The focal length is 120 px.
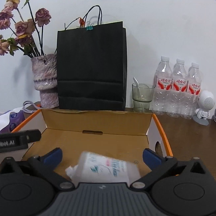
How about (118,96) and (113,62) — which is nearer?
(113,62)

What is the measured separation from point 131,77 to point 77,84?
0.700 feet

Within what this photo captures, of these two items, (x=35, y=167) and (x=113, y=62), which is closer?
(x=35, y=167)

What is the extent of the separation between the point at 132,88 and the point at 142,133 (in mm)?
187

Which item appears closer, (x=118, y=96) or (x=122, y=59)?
(x=122, y=59)

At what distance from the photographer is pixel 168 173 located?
67 mm

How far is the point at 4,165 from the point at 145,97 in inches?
16.99

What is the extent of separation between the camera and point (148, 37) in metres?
0.400

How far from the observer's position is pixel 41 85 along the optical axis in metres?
0.451

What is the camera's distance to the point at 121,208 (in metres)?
0.037

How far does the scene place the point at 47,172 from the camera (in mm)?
61

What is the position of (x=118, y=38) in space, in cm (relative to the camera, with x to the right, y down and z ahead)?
(3.2, -21.1, 33.2)

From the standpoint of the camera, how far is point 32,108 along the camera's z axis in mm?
525

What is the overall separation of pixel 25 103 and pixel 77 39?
40.4 centimetres

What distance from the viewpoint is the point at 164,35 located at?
38.0cm

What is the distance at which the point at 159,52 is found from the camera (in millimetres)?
415

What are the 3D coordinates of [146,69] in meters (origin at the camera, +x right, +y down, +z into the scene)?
(0.151, -0.154, 0.456)
